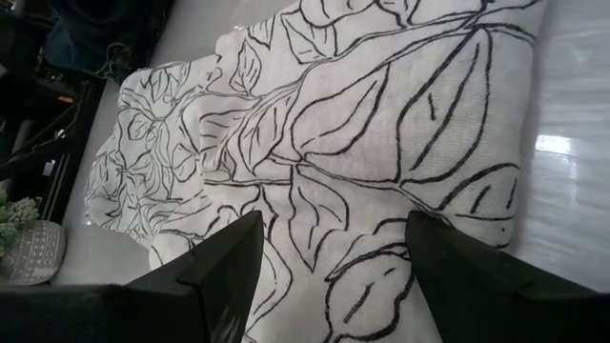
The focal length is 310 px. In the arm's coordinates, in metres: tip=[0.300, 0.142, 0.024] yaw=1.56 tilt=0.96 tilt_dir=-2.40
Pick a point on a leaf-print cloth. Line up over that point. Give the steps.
Leaf-print cloth: pixel (339, 125)
Spot straight below the gripper: (371, 229)
Error right in the picture ≈ -0.007 m
Error up in the picture ≈ 0.045 m
Picture right, in the arm's axes = (cos(yaw), sin(yaw)) = (cos(1.56), sin(1.56)) = (0.011, 1.000)
Picture up, in the arm's axes = (-sin(yaw), cos(yaw)) = (-1.000, 0.011)
Move = error right × picture right + error up × picture up = -0.007 × (0.011, 1.000) + 0.045 × (-1.000, 0.011) = (-0.045, -0.007) m
New position = tip + move = (0.300, 0.142) + (-0.045, -0.007) = (0.255, 0.135) m
Length of the move = √((-0.045)² + (-0.007)²) = 0.046 m
Lined up before moving (within 0.02 m)? 0.046 ≥ 0.02, so no
